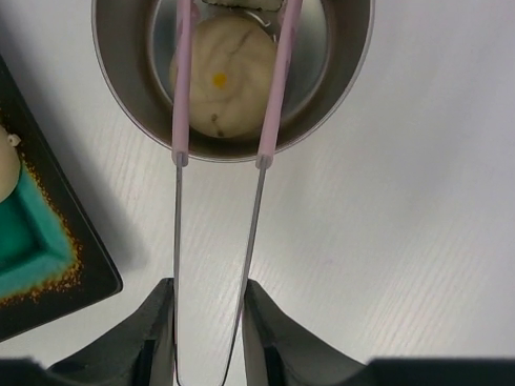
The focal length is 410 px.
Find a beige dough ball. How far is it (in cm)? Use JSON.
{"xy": [232, 51], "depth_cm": 19.4}
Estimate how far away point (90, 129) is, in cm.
24.9
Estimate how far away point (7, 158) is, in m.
0.231
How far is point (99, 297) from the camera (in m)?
0.252
